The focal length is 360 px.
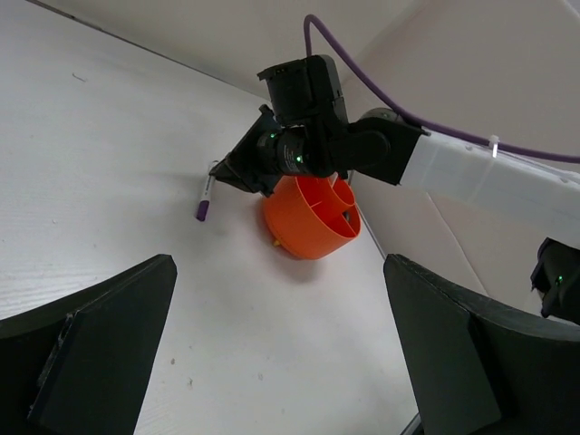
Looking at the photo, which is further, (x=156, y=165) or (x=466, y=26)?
(x=466, y=26)

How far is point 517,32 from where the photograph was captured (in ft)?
2.266

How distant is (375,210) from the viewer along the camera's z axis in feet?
2.927

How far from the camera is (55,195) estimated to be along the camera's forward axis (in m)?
0.340

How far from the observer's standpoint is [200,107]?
60.4 cm

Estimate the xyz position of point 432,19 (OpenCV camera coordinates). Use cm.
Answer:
(31.5, -45.7, 78.9)

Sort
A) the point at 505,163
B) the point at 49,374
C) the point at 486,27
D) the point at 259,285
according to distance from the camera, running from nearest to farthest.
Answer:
1. the point at 49,374
2. the point at 505,163
3. the point at 259,285
4. the point at 486,27

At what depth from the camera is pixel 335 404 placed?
457 mm

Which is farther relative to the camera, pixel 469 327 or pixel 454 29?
pixel 454 29

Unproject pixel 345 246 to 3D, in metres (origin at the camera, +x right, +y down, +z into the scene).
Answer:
(0.106, 0.046, 0.709)

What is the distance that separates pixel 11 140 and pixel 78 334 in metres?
0.352

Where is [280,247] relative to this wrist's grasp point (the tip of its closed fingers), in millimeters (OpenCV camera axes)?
(-13, 23, 403)

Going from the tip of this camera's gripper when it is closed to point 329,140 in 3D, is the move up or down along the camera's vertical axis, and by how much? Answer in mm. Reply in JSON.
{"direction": "up", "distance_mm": 99}

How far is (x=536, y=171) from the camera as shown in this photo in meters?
0.308

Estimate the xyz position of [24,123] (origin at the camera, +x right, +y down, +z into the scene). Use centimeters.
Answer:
(-27.2, -10.1, 35.6)

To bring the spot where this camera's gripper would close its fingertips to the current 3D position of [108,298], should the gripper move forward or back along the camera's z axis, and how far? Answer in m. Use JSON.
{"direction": "back", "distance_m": 0.052}

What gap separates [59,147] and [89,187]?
5.3 cm

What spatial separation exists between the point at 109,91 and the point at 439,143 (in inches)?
16.49

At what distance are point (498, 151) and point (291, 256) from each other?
32.5cm

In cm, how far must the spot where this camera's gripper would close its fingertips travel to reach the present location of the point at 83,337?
7.9

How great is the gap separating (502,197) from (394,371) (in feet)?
1.272

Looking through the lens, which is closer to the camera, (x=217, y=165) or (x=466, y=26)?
(x=217, y=165)

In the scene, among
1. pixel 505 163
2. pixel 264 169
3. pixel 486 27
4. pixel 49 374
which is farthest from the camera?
pixel 486 27

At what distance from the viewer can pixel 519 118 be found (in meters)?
0.693

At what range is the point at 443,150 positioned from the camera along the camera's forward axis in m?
0.317

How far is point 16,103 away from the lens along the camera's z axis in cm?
36.2

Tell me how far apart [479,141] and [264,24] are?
0.500m
